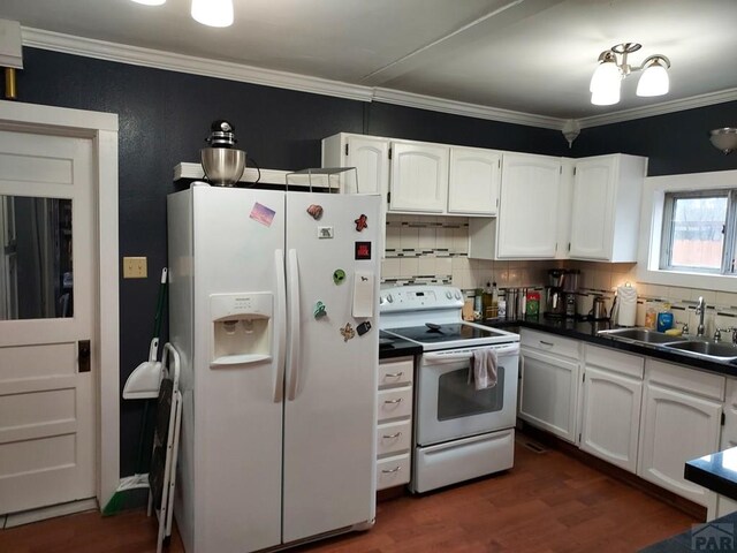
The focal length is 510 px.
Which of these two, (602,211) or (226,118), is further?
(602,211)

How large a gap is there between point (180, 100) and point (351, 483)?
2.14m

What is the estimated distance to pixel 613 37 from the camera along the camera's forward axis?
2.28m

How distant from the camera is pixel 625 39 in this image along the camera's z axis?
2.31m

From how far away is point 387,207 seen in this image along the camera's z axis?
304cm

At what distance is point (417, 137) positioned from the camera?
341 centimetres

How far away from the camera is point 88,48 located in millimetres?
2449

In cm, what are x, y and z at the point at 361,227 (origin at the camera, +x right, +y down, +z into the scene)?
(-4, -23, 243)

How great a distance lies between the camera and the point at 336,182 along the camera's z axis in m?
2.93

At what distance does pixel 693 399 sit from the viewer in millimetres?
2682

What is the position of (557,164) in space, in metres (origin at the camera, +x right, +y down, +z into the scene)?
(1.35, -0.80, 3.67)

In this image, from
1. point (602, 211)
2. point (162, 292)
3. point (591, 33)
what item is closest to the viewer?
point (591, 33)

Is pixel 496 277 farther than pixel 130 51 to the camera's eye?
Yes

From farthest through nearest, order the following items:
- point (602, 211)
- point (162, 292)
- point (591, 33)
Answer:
1. point (602, 211)
2. point (162, 292)
3. point (591, 33)

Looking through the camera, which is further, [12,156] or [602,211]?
[602,211]

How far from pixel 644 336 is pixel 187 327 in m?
2.84

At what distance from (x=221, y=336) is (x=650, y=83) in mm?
2138

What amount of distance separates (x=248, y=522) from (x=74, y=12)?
229cm

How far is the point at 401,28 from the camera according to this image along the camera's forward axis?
2.24 meters

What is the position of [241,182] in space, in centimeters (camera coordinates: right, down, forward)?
(-68, -50, 274)

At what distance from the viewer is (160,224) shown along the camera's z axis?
2.70 meters

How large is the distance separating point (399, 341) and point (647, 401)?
4.73 feet

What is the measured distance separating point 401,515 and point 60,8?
2.84 meters
